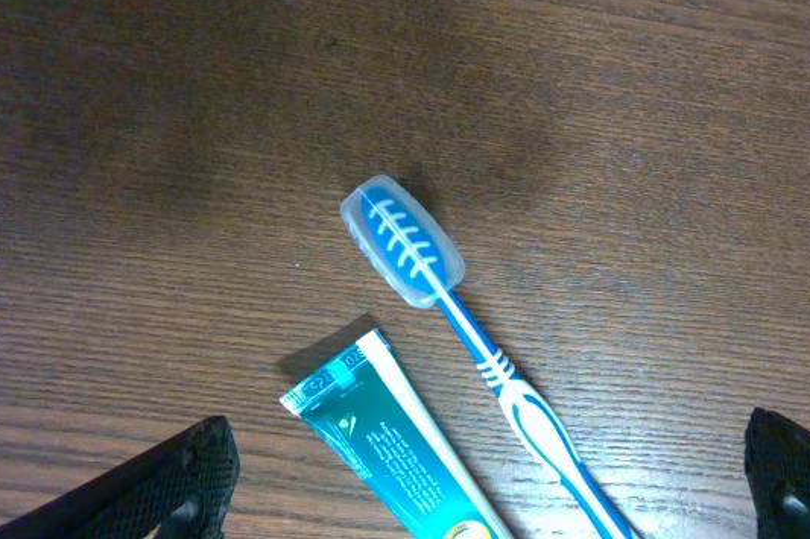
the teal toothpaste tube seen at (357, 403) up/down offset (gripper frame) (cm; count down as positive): 2.7
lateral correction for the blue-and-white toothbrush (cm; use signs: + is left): 1.8
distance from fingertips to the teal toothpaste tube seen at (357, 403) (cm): 6.1
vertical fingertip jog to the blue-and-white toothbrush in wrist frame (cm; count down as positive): -2.3
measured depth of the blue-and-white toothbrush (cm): 12.8
